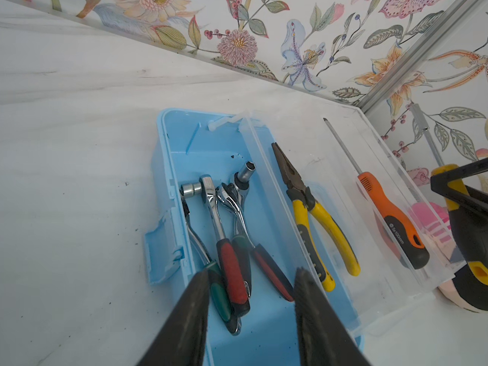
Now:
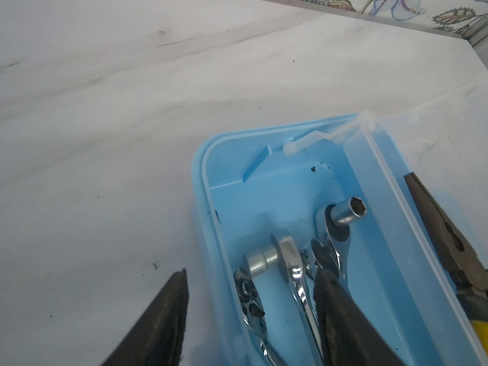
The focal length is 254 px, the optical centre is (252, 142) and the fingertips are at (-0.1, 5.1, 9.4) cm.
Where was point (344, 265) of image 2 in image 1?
[243, 202]
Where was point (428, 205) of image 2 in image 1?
[279, 155]
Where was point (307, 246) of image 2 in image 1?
[219, 185]
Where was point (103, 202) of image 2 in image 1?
[99, 148]
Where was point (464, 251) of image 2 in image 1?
[294, 174]
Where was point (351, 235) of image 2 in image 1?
[249, 188]
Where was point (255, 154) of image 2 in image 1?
[192, 129]
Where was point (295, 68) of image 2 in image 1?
[229, 103]
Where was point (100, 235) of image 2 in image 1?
[95, 163]
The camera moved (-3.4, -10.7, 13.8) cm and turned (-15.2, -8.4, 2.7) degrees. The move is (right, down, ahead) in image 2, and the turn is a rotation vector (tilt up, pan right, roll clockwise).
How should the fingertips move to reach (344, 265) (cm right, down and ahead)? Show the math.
Same point in image 1: (243, 202)
Lens distortion: small
Without the rotation = (243, 202) rotated by (15.2, 8.4, -2.7) degrees = (282, 133)
Disparity in y = 133 - 265 = -132 px
Pixels from centre = 133 - 142 = -9 px
Depth = (focal length * move down - pixels from centre * move ahead) / disparity = (254 * (-10.7) - (-9) * 13.8) / (-132) = (-2717.8 - (-124.2)) / (-132) = -2593.6 / (-132) = 19.6 cm
Right of the camera ≈ 7.2 cm
Down from the camera ≈ 9.0 cm
Offset = (right, down, depth) - fingertips = (7.2, 9.0, 19.6) - (-0.1, 5.1, 9.4) = (7.3, 3.9, 10.2) cm
If I closed now, would that point be between the fingertips? no
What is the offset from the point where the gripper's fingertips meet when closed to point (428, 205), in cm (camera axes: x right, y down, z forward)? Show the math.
Same point in image 1: (279, 155)
Lens distortion: small
Without the rotation = (279, 155) rotated by (15.2, 8.4, -2.7) degrees = (318, 84)
Disparity in y = 84 - 205 = -121 px
Pixels from centre = 84 - 142 = -58 px
Depth = (focal length * move down - pixels from centre * move ahead) / disparity = (254 * (-10.7) - (-58) * 13.8) / (-121) = (-2717.8 - (-800.4)) / (-121) = -1917.4 / (-121) = 15.8 cm
Right of the camera ≈ 10.9 cm
Down from the camera ≈ 3.7 cm
Offset = (right, down, depth) - fingertips = (10.9, 3.7, 15.8) - (-0.1, 5.1, 9.4) = (11.0, -1.4, 6.4) cm
If I closed now, would that point be between the fingertips? no
